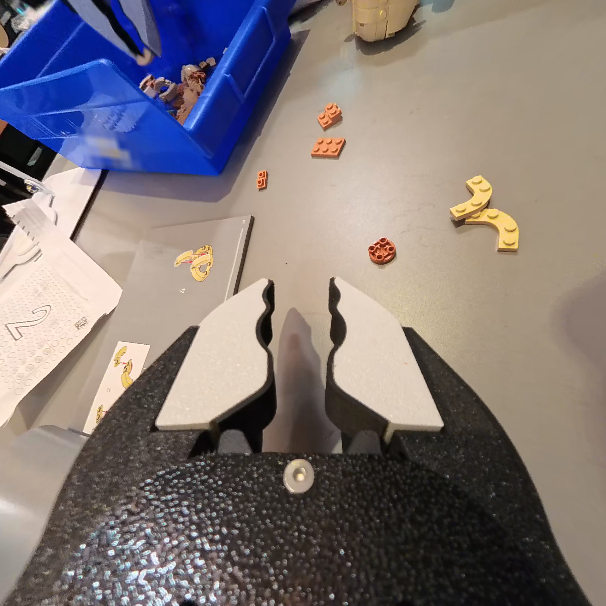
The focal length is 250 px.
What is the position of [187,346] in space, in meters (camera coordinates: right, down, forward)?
(-0.038, 0.014, 0.084)

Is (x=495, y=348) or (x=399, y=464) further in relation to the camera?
(x=495, y=348)

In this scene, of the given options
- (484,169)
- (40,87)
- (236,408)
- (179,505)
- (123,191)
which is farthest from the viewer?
(123,191)

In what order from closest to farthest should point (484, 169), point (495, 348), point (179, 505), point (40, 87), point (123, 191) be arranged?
point (179, 505) → point (495, 348) → point (484, 169) → point (40, 87) → point (123, 191)

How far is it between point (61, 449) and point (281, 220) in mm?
214

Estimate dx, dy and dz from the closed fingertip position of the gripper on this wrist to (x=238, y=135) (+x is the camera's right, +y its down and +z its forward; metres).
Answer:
(-0.062, -0.153, 0.105)

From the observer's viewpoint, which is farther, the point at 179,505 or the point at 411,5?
the point at 411,5

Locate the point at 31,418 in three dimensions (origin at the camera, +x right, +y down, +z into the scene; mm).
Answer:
(-244, 103, 228)

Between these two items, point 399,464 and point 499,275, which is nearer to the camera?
point 399,464

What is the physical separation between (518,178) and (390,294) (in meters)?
0.095

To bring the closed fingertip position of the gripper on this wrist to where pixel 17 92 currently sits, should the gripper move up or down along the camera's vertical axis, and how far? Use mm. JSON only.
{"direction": "up", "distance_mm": 169}

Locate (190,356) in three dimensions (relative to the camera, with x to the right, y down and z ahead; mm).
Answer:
(-35, 17, 80)

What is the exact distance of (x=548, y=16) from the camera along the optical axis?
16.8cm

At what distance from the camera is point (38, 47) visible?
0.983 feet

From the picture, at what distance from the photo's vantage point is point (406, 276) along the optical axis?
0.483 feet

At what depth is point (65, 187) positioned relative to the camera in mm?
360

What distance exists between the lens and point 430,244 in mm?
148

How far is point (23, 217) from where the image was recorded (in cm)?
26.1

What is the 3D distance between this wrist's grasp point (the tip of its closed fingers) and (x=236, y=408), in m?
0.088

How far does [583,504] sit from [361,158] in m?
0.213

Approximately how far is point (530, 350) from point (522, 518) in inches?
3.71

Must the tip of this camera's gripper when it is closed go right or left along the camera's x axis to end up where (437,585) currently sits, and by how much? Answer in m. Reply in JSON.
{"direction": "right", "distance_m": 0.021}

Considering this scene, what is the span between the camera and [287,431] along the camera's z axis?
0.143 metres

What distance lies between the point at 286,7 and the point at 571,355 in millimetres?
352

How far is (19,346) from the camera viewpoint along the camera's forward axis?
24.2cm

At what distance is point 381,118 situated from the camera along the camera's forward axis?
0.193 metres

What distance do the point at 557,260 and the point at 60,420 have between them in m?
0.360
